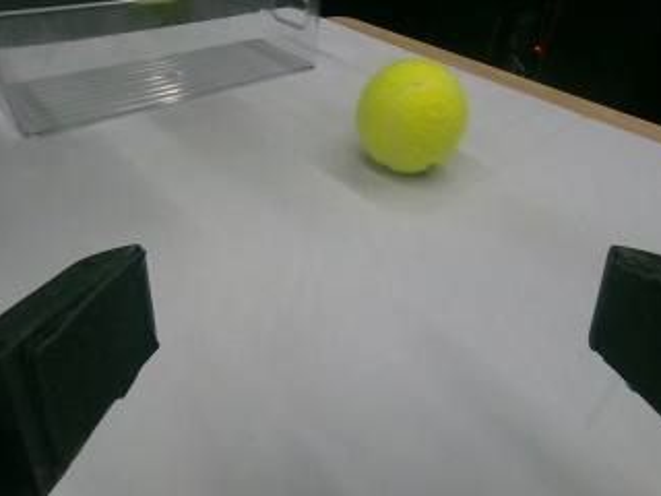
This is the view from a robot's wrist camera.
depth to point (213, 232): 22.8 centimetres
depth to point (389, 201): 26.0 centimetres
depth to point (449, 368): 17.5 centimetres
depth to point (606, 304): 8.5 centimetres
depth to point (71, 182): 25.2 centimetres
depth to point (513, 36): 167.4 centimetres
